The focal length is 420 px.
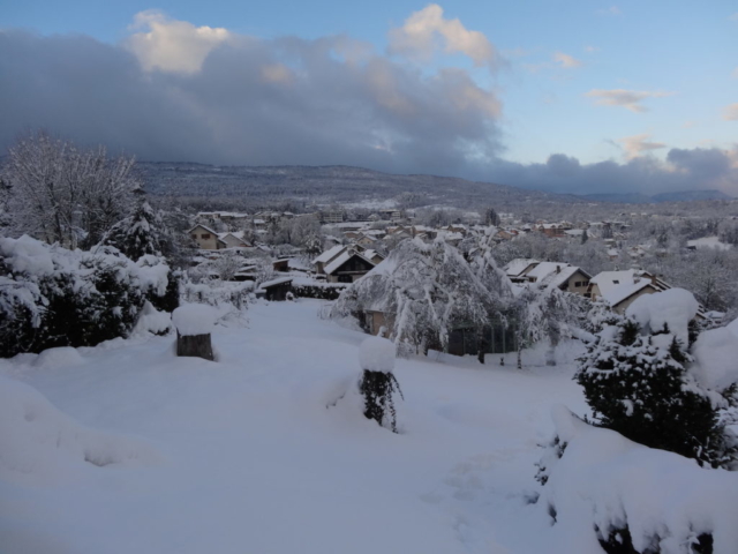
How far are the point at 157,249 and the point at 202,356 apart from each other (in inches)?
578

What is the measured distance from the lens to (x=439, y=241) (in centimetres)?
1576

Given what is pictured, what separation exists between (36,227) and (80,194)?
8.07 feet

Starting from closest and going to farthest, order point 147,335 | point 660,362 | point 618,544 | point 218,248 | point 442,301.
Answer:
point 618,544, point 660,362, point 147,335, point 442,301, point 218,248

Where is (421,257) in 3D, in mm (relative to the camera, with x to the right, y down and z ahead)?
(1967, -713, 15891)

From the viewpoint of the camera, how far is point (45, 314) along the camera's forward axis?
315 inches

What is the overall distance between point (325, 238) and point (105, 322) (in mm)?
56208

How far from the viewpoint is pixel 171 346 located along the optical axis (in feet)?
25.6

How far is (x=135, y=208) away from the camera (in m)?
19.6

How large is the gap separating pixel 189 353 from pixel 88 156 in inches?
740

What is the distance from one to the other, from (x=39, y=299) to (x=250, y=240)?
61647 mm

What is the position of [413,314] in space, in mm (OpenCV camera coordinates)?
(1560, 1317, 14891)

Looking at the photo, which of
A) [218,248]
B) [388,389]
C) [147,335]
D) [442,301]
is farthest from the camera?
[218,248]

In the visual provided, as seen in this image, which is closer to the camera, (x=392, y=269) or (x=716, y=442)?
(x=716, y=442)

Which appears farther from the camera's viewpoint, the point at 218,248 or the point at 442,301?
the point at 218,248

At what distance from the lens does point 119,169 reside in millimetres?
22719

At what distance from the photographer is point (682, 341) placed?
3.91 meters

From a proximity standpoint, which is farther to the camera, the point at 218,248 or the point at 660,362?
the point at 218,248

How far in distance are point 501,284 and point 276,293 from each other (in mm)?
21053

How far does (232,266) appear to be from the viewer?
38.2 meters

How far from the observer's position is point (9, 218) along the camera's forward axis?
16906 millimetres

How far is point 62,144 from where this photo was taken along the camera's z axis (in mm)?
20781

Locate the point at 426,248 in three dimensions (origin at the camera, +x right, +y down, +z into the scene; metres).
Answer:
(2.13, -1.05, 15.83)
